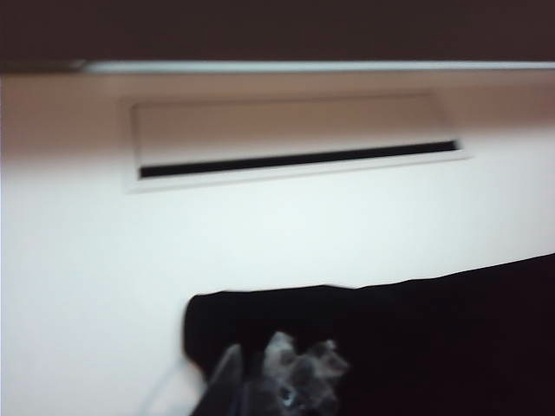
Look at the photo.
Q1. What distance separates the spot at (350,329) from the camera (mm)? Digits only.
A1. 309

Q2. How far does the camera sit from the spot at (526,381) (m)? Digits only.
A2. 0.323

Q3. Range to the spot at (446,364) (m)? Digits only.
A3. 0.312

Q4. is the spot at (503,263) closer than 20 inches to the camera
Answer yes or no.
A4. yes

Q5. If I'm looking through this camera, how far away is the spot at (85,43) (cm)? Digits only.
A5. 38.2

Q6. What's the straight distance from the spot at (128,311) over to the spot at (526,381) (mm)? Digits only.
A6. 327

